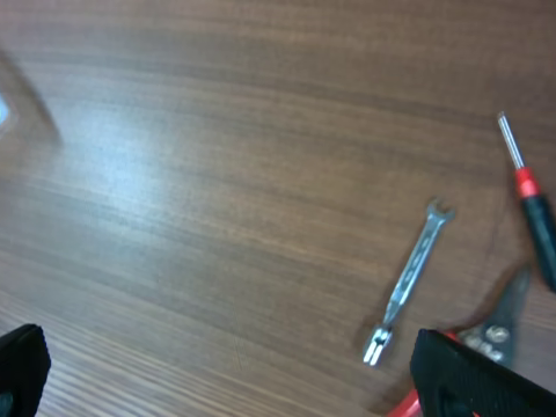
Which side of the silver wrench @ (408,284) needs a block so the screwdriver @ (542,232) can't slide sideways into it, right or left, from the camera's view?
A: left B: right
B: right
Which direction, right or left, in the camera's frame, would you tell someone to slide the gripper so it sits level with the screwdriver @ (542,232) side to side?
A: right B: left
A: right
